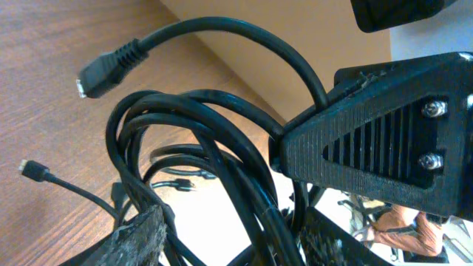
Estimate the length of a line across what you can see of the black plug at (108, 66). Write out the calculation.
Real span ≈ 1.4 cm
Edges: (100, 55), (119, 82)
Span in pixels = √((119 − 100)² + (82 − 55)²) = 33 px
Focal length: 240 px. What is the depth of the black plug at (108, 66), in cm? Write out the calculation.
Distance from the camera = focal length × real span / span in pixels = 240 × 1.4 / 33 = 10.2 cm
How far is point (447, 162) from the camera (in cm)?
9.6
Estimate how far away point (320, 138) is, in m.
0.09
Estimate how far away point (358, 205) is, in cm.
271.7
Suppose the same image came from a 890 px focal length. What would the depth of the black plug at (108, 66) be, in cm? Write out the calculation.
Distance from the camera = focal length × real span / span in pixels = 890 × 1.4 / 33 = 37.8 cm
